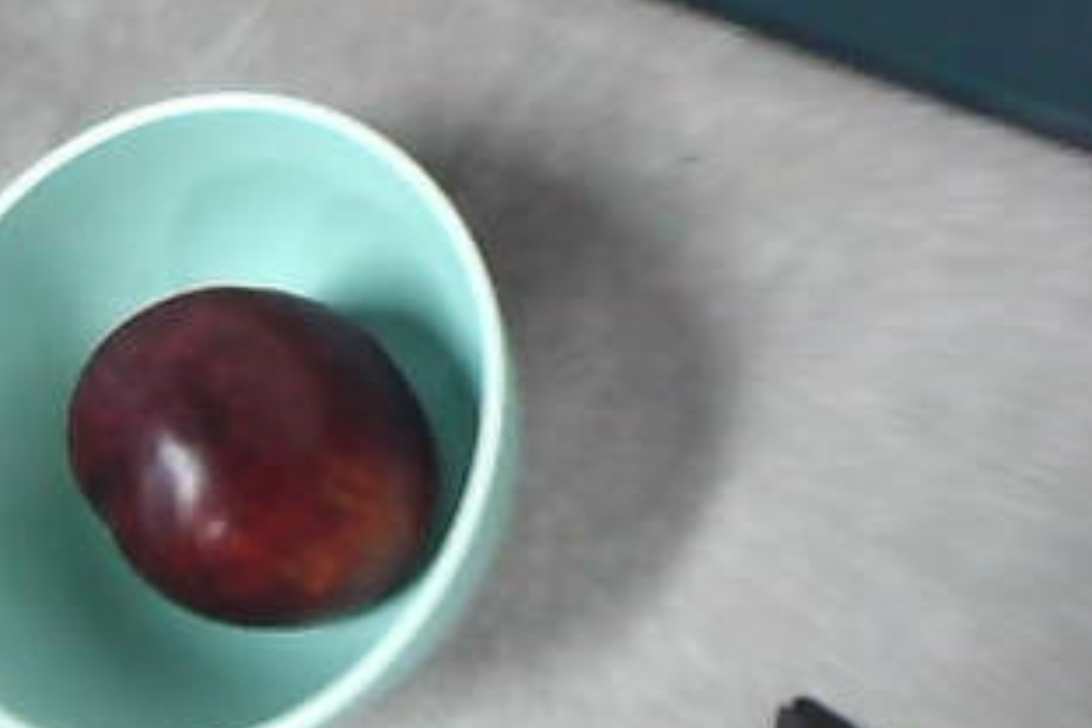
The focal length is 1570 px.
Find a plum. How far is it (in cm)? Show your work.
Location: (253, 453)
Edge pixels: (158, 304), (356, 609)
Apparent span = √((356 − 158)² + (609 − 304)²) = 364 px
Physical span ≈ 6.3 cm
Distance = focal length × physical span ÷ apparent span = 1570 × 6.3 ÷ 364 = 27.2 cm
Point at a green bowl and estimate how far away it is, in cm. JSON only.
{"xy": [260, 190], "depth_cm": 29.7}
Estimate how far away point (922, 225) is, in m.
0.28
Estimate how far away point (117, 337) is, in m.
0.28
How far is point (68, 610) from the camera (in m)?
0.30
